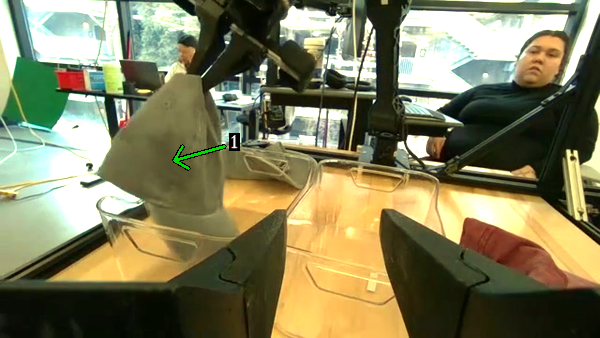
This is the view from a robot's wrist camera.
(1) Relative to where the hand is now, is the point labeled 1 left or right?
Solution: left
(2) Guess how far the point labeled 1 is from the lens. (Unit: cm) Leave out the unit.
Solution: 25.7
